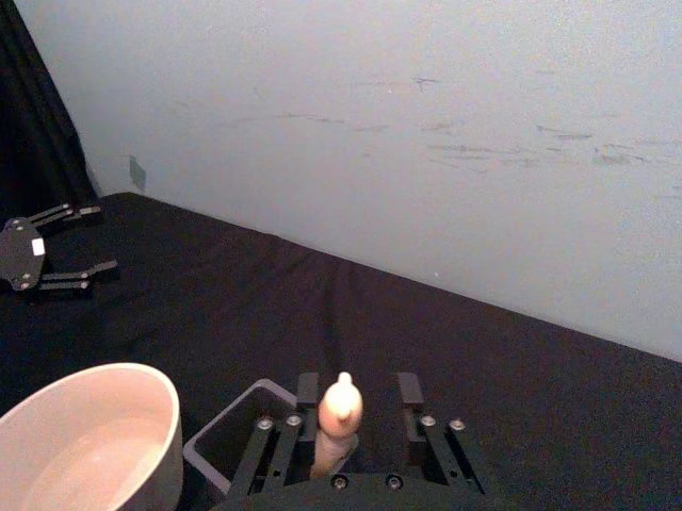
Is the surface at 185,36 further back in the scene than the stirring spoon at 339,409?
yes
Is the surface at 566,302 further back in the scene than the surface at 44,435?
yes
Is the surface at 128,398 further back in the scene than the surface at 29,20?
no
